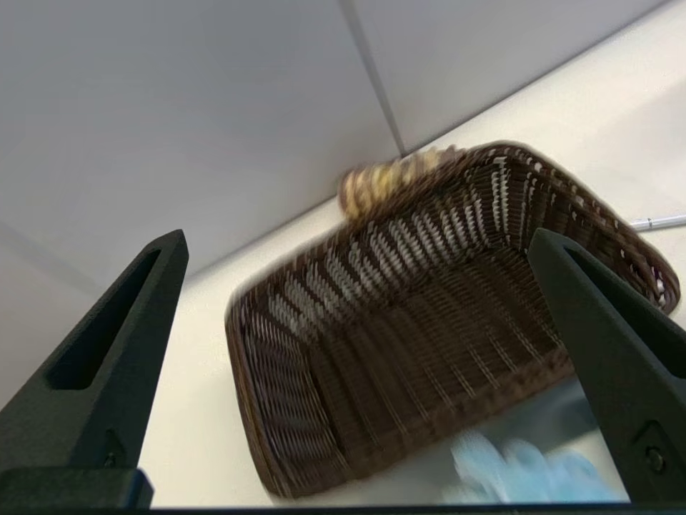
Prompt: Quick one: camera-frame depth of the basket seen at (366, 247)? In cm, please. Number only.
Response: 42.8

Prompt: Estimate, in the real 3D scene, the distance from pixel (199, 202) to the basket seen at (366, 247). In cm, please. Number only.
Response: 22.3

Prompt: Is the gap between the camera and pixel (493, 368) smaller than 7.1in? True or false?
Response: False

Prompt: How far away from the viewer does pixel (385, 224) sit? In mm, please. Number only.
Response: 421

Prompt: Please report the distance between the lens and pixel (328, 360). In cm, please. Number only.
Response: 44.5

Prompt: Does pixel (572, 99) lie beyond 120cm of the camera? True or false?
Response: False

